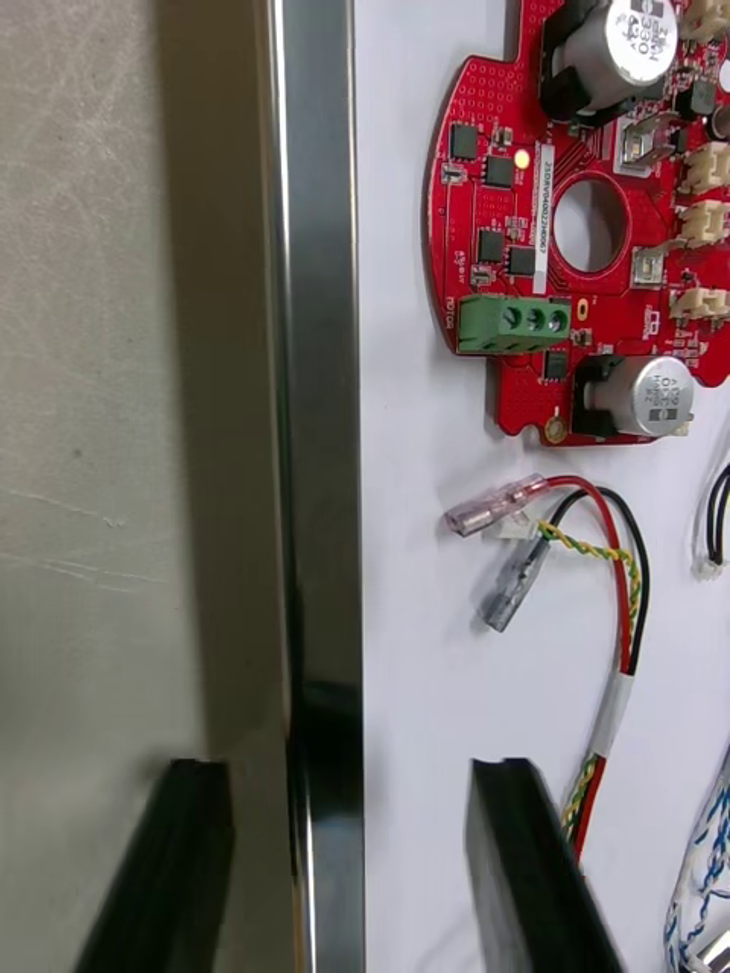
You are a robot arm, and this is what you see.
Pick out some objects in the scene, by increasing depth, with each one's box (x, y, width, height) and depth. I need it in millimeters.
- red circuit board: [427, 0, 303, 445], 130 mm
- wire cable with connectors: [447, 476, 204, 381], 161 mm

